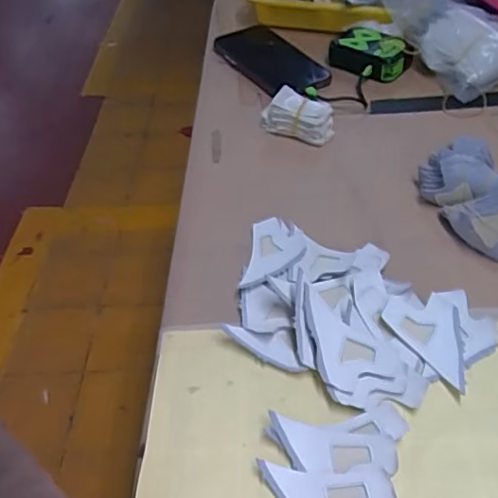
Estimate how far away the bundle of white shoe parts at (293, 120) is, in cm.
57.1
